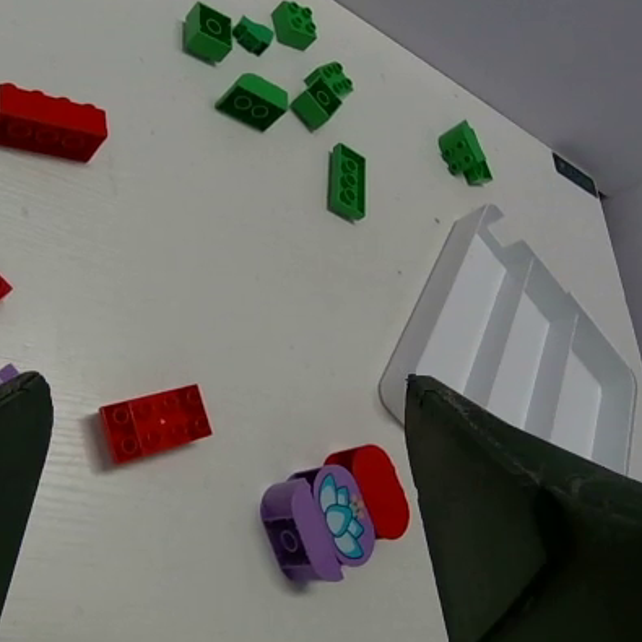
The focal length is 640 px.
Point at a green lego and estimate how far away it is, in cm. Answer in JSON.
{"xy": [254, 99], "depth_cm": 48.3}
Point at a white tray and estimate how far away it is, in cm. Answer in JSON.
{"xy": [496, 330], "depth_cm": 60.1}
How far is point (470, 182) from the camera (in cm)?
68.6
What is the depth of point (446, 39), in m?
0.689
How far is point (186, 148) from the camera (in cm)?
45.9
